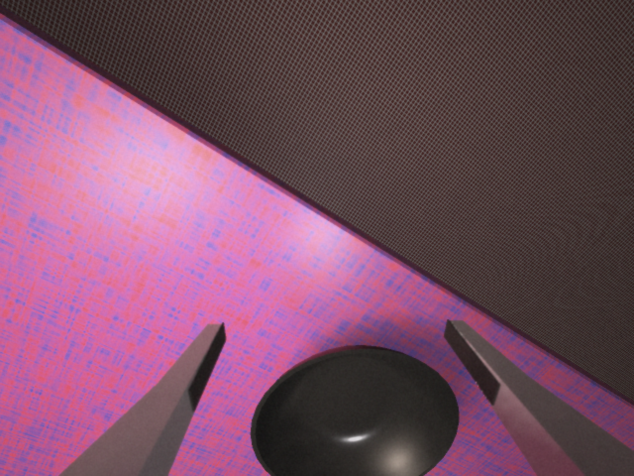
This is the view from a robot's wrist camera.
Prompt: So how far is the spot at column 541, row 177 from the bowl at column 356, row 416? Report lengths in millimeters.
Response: 1165

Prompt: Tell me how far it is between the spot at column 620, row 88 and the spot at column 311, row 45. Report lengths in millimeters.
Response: 1062

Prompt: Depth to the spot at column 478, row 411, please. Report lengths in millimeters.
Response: 198

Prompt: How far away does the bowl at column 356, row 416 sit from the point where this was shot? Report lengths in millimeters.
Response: 188

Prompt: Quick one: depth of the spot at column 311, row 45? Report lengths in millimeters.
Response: 784

